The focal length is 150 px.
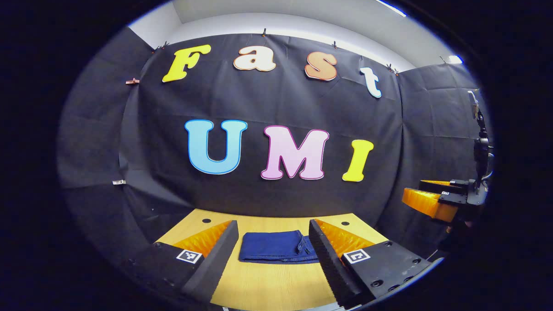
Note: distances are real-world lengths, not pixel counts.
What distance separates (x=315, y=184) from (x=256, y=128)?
477mm

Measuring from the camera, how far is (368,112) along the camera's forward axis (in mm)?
764

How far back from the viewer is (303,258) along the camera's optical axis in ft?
1.370

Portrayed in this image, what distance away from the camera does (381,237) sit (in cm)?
51.7

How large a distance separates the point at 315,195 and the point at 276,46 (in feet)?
3.594

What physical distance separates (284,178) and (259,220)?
32.2 cm

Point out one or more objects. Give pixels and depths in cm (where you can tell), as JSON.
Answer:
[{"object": "dark blue denim jeans", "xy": [275, 246], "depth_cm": 49.1}, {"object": "light wooden table", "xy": [275, 285]}]

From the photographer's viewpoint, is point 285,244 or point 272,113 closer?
point 285,244

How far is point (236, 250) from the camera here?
0.472 metres

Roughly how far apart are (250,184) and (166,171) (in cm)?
55.4

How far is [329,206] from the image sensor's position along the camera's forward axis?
82.3 centimetres

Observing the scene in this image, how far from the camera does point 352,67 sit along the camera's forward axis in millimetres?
730

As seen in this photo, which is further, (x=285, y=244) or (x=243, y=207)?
(x=243, y=207)

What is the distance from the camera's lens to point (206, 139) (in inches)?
28.35

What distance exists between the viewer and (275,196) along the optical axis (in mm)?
796

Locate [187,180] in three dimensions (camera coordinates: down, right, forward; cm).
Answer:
(17.0, -53.7, 75.1)

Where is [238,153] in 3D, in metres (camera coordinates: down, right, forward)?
(-0.009, -0.199, 0.742)
